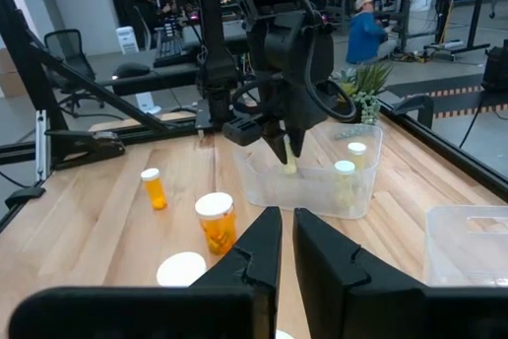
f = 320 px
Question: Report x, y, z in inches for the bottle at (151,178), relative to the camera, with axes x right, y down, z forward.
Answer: [-6.2, 0.8, 18.3]

